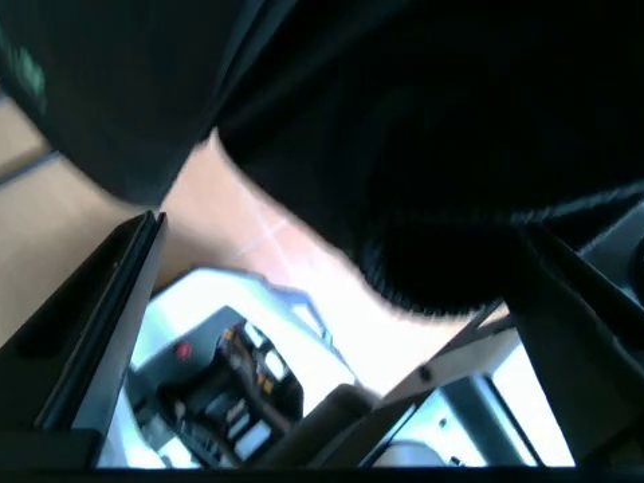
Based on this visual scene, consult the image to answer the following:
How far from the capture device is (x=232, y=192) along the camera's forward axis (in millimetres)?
1217

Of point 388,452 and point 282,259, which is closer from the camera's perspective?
point 388,452

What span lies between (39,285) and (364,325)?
92.2 centimetres

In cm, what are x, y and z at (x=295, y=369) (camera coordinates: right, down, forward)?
(-6.3, 29.7, 101.9)

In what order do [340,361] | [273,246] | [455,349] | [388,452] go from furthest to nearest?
[273,246]
[340,361]
[455,349]
[388,452]

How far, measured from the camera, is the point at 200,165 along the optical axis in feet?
3.850

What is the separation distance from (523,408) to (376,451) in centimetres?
11.7

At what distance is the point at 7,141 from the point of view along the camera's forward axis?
3.108 feet

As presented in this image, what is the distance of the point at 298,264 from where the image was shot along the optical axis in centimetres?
131.1

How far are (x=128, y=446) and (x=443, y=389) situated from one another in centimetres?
69.1

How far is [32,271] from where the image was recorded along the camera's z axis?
96.6 cm

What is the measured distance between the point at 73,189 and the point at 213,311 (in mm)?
473

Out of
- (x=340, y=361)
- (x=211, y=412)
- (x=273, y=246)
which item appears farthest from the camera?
(x=273, y=246)

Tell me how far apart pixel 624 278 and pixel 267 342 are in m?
0.754

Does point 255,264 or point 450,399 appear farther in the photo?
point 255,264

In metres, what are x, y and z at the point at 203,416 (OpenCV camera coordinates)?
(-0.244, 0.359, 0.884)

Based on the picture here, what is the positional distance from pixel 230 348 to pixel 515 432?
74.5cm

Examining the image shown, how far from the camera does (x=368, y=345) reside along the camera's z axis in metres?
1.428

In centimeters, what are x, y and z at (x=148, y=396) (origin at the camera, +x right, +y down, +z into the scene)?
(-33.3, 29.7, 81.8)

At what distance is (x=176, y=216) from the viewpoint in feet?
3.714

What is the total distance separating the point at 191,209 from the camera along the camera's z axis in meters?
1.157

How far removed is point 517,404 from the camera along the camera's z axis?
335 millimetres

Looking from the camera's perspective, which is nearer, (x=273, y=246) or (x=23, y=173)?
(x=23, y=173)
